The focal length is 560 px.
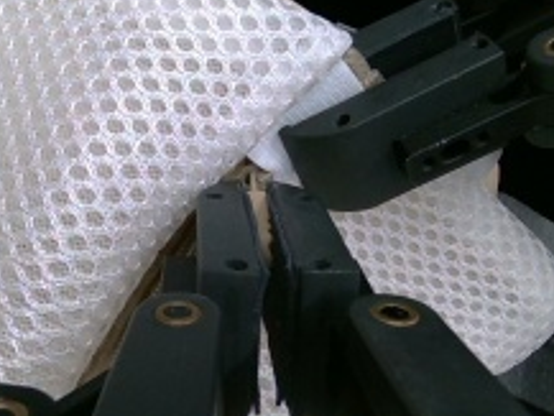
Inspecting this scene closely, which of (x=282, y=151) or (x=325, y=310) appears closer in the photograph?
(x=325, y=310)

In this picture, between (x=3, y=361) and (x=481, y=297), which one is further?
(x=481, y=297)

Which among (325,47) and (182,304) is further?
(325,47)

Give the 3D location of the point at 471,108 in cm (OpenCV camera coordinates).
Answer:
(3.5, -1.8, 10.5)

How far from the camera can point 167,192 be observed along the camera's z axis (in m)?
0.10

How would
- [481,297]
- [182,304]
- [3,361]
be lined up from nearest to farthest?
[182,304] → [3,361] → [481,297]

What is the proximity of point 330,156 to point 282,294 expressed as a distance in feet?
0.12

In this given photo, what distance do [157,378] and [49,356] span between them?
5.4 cm

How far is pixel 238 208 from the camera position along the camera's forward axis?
97 mm

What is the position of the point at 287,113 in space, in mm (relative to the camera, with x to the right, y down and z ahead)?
(2, -20, 118)

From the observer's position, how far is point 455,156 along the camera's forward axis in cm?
10.5

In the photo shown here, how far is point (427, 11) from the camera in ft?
0.42

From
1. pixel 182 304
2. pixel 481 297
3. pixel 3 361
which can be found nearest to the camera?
pixel 182 304

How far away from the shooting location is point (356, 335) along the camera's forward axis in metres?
0.07

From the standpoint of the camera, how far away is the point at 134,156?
0.10m

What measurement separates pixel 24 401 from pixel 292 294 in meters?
0.04

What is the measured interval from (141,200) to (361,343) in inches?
2.02

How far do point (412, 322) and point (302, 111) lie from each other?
0.06 meters

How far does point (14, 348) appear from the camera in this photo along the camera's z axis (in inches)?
4.03

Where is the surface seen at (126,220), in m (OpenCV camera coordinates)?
(-0.027, 0.002, 0.098)

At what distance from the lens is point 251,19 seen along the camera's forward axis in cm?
11.7

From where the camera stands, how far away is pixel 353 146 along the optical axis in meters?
0.11
